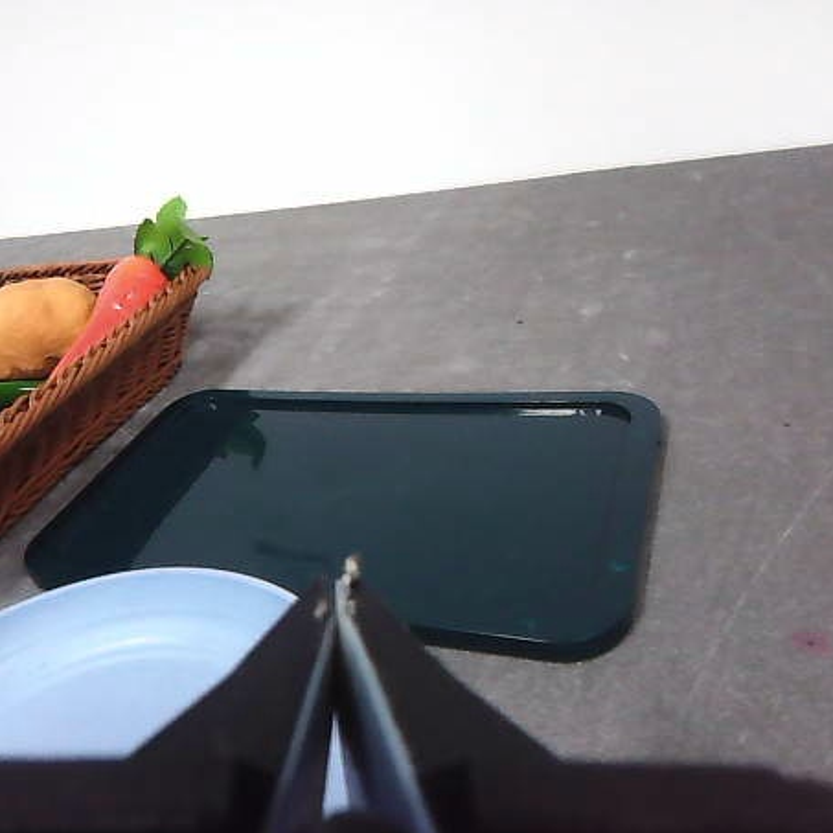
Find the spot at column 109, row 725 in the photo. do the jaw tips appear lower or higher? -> higher
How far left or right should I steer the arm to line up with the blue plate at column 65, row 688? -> left: 10.3 centimeters
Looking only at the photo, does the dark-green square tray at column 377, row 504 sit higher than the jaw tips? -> yes
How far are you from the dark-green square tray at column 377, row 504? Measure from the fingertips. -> 24.1 centimeters
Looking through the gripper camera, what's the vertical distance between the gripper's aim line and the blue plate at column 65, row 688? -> down: 13.0 centimeters
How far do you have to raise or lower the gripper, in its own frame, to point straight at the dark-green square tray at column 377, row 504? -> down: 8.6 centimeters
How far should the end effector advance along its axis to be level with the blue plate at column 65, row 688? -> 15.6 centimeters
